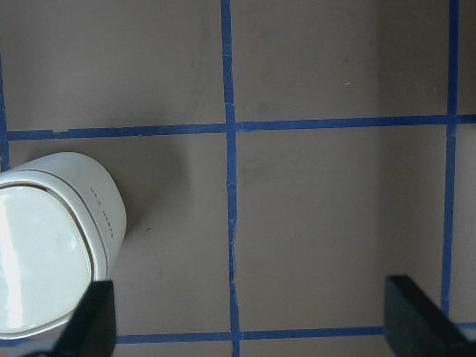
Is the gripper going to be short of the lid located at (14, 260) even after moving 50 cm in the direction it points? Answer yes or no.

no

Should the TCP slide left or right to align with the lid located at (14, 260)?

From what I can see, left.

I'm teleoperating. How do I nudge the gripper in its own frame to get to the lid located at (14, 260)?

Go 17.0 cm left, 6.5 cm down and 18.6 cm forward.

